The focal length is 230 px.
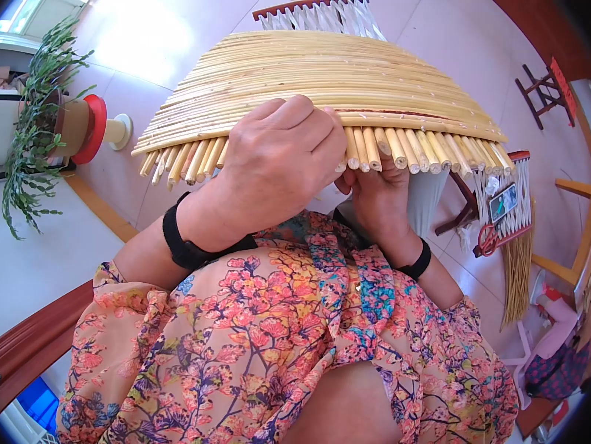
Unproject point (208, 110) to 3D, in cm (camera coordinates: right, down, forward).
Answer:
(-10.0, -12.9, 22.6)

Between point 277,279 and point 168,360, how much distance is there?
10.6 cm

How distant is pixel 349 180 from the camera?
0.737ft

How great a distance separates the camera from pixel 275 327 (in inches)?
5.76

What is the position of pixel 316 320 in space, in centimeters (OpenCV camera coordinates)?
(1.7, 7.5, 16.2)

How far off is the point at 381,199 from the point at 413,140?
6.4cm

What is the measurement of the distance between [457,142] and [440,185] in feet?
0.56

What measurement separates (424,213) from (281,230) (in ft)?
0.74

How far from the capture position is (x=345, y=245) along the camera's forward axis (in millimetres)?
317

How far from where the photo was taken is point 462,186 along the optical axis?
61.2 cm

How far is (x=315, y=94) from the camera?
199mm

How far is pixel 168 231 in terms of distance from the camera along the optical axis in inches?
7.55

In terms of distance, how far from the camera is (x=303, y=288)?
0.579 ft

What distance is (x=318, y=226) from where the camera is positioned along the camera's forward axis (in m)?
0.32

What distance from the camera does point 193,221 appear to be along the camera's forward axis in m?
0.18

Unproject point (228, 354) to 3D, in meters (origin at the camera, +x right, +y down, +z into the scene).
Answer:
(-0.043, 0.087, 0.126)

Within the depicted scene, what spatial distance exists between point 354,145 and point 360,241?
0.647 ft
